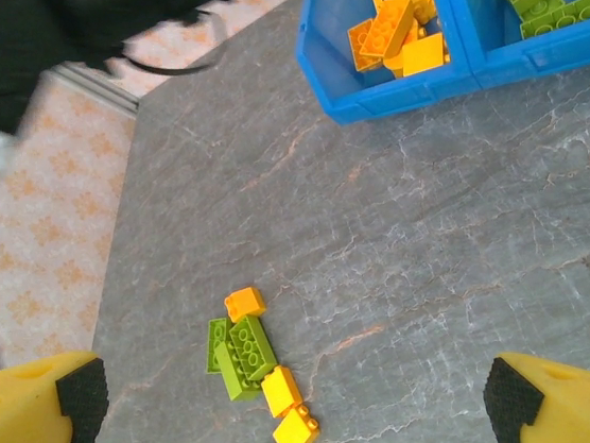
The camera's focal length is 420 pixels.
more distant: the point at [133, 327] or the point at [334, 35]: the point at [133, 327]
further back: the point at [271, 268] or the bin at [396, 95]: the point at [271, 268]
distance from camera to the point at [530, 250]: 33 cm
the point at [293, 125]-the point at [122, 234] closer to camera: the point at [293, 125]
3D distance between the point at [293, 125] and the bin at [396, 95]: 19 cm
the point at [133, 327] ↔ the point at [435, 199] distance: 51 cm
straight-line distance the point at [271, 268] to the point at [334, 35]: 27 cm
